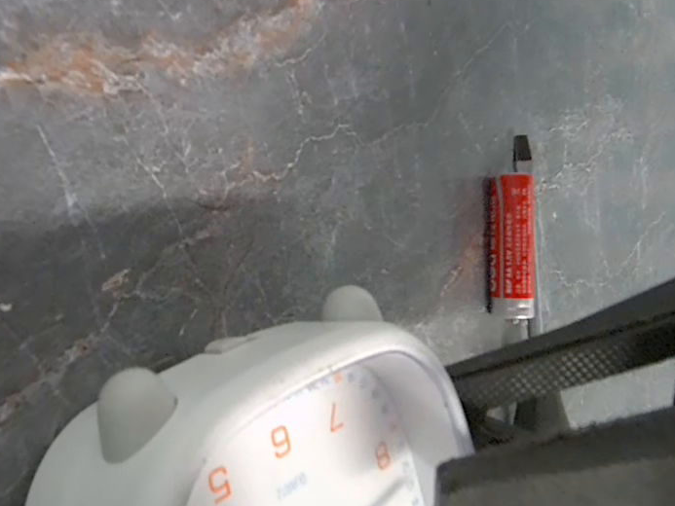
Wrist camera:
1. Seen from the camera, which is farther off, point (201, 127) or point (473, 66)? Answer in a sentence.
It's point (473, 66).
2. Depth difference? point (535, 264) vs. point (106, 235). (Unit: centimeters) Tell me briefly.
14.6 centimeters, approximately.
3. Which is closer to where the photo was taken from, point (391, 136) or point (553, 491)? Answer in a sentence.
I'd say point (553, 491).
